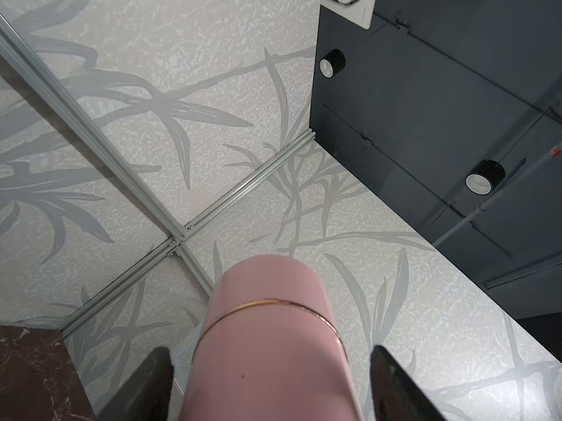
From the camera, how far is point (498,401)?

714 millimeters from the camera.

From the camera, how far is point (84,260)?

682 millimeters from the camera.

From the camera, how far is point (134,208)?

680 millimeters from the camera.

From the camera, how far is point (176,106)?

573 millimeters from the camera.

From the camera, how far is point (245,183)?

944 millimeters from the camera.

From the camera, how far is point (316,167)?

992 millimeters from the camera.

